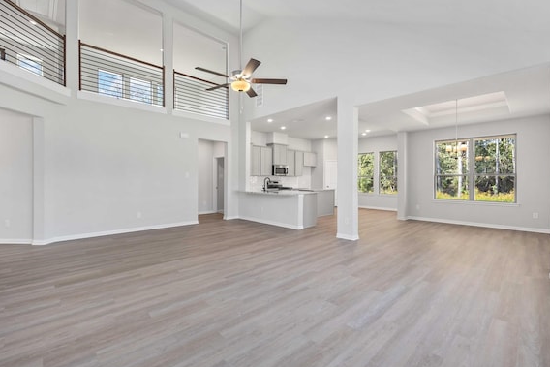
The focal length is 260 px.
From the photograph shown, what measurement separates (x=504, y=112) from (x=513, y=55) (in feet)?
10.8

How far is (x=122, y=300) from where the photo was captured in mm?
2585

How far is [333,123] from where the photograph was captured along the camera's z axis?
779 cm

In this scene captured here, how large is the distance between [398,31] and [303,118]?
312 cm

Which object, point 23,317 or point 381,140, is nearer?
point 23,317

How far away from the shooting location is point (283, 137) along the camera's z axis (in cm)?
931

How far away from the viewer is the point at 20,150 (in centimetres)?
472

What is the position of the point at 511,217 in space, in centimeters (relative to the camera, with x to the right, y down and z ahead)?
(569, 81, 633)

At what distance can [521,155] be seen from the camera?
6209 mm

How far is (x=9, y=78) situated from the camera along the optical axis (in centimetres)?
384

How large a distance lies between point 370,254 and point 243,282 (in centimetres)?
219

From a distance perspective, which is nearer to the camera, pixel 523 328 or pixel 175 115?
pixel 523 328

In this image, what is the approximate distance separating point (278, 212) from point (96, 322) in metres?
4.85

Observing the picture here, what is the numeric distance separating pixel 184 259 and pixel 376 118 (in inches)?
204

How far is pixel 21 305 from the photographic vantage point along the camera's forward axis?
8.11 ft

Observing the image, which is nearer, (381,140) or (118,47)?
(118,47)

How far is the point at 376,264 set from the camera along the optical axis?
12.1ft

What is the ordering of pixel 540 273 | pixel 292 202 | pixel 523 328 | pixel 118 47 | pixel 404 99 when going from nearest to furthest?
1. pixel 523 328
2. pixel 540 273
3. pixel 404 99
4. pixel 292 202
5. pixel 118 47

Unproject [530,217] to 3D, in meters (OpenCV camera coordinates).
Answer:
(5.90, 0.78, 6.09)

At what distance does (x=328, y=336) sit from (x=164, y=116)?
5.97 m

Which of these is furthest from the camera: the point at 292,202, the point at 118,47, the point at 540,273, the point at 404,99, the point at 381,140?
the point at 381,140

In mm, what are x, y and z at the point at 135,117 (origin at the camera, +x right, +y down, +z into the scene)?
(-3099, -1465, 5879)

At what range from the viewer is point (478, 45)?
3523 mm
